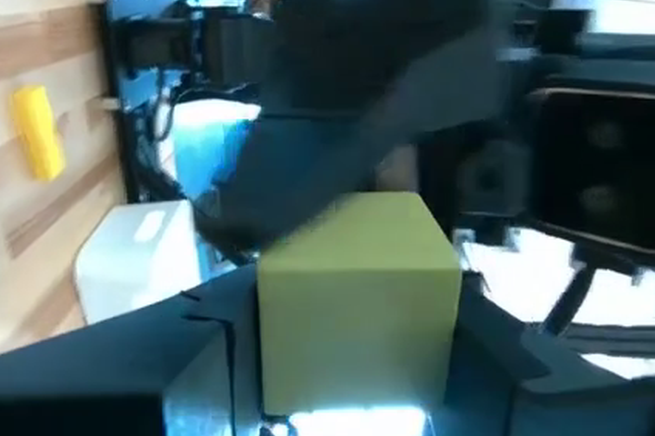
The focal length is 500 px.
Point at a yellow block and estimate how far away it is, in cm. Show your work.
Position in the image: (359, 277)
Endpoints: (260, 307), (457, 297)
Span in the image = sqrt((457 - 260)^2 + (307 - 297)^2) = 197 px
True span: about 3.2 cm
Depth = focal length * true span / span in the image = 500 * 3.2 / 197 = 8.1 cm
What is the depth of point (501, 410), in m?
0.07
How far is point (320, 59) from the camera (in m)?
0.12
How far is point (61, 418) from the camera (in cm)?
3.5
